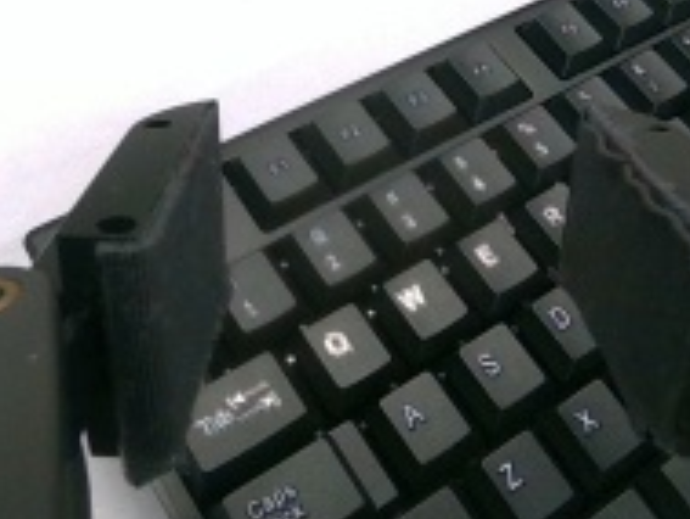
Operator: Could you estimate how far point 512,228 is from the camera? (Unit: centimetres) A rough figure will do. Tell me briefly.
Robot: The camera is separated from point 512,228 by 17 cm.
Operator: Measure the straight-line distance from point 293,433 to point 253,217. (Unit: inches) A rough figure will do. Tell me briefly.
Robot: The actual distance between point 293,433 and point 253,217 is close to 2 in.
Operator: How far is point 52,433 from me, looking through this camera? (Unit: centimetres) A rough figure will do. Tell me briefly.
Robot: From the viewpoint of this photo, point 52,433 is 6 cm away.
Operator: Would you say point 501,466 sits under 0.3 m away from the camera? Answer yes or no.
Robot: yes
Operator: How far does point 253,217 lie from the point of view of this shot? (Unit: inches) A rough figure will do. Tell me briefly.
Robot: From where the picture was taken, point 253,217 is about 7 in away.
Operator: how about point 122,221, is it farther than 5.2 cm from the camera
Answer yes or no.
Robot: yes
